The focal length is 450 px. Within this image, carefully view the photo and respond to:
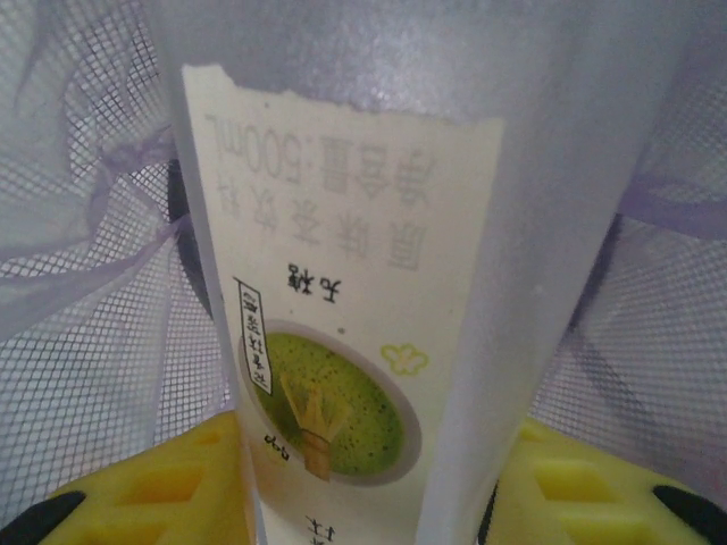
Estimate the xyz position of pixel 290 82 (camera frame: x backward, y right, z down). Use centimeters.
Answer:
(-4.6, -0.7, -2.0)

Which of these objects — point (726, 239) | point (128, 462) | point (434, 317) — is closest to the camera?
point (434, 317)

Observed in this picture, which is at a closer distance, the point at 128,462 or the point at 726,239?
the point at 128,462

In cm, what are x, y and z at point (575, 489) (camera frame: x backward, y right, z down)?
(-6.3, 3.1, 3.1)

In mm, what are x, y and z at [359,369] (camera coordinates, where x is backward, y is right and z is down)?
(-57, 0, 12)

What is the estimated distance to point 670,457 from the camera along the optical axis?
144mm

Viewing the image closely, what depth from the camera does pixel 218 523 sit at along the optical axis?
2.61 inches

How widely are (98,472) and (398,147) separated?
0.070 metres

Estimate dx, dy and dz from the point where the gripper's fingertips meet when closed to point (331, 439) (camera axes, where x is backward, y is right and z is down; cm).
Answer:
(2.9, -0.5, -1.1)

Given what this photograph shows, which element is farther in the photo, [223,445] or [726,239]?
[726,239]

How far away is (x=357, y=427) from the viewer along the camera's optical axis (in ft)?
0.200

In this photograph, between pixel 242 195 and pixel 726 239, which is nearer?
pixel 242 195

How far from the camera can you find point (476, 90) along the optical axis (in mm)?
43

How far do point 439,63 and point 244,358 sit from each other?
0.049 metres

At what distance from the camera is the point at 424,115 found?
0.142 feet

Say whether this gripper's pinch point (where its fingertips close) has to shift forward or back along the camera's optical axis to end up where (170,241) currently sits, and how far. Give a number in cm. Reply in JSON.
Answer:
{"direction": "forward", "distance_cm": 11.8}

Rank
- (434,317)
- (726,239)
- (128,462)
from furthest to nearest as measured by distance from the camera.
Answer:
(726,239), (128,462), (434,317)

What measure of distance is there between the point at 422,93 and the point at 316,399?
0.042 m

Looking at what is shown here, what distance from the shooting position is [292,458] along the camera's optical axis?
0.070 metres

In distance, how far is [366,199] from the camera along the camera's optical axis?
4.7cm

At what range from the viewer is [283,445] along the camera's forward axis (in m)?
0.070

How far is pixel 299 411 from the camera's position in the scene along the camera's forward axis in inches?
2.56

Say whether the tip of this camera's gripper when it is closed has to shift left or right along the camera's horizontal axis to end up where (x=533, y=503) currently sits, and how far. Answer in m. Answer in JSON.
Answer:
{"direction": "right", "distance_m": 0.024}

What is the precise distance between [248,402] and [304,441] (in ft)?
0.040

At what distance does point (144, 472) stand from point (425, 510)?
0.044m

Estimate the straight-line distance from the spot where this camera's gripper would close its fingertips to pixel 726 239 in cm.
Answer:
12.7

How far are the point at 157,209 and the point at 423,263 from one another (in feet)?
0.596
